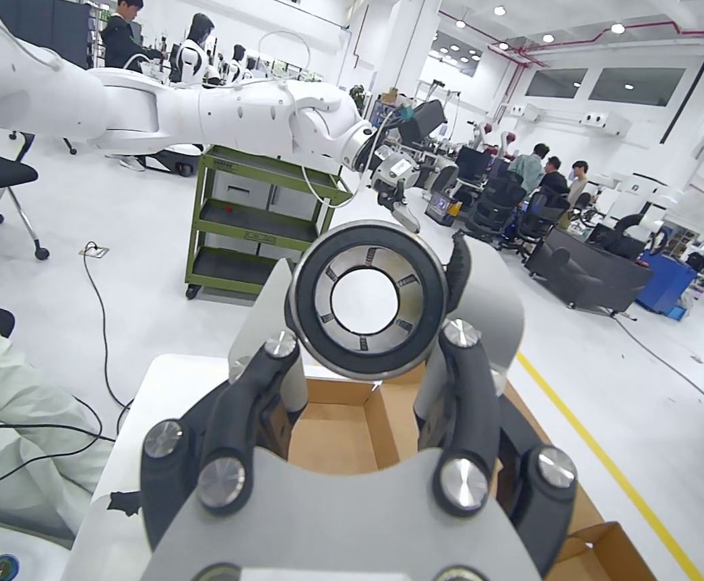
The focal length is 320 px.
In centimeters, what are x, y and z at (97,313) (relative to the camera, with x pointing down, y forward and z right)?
(10.4, 142.6, -114.1)

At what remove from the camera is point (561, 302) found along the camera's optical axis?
314.6 cm

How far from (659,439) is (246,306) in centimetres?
256.2

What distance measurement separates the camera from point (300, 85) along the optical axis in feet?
1.517

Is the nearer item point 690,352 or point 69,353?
point 69,353

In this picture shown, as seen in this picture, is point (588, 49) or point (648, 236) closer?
point (648, 236)

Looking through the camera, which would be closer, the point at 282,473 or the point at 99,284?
the point at 282,473

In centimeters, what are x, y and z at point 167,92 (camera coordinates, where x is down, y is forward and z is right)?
(-30.1, 45.7, -28.5)

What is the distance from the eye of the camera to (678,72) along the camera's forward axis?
4.448 meters

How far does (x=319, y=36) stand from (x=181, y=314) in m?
6.485

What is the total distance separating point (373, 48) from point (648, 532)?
7.171 m

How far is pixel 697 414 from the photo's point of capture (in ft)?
7.037

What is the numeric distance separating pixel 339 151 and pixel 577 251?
3.264 meters

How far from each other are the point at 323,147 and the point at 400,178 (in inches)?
5.54

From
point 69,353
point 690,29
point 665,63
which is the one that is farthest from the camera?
point 665,63

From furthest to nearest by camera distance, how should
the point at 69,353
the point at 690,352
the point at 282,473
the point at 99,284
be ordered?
the point at 690,352 → the point at 99,284 → the point at 69,353 → the point at 282,473

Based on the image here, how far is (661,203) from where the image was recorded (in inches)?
98.12

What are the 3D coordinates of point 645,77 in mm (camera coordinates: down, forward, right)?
(-3715, 4862, 5179)

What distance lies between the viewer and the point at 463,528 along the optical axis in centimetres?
5.6

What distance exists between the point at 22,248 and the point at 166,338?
3.249 ft

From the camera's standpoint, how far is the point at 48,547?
38.4cm

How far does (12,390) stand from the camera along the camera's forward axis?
642mm

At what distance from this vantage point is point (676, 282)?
3.316 m
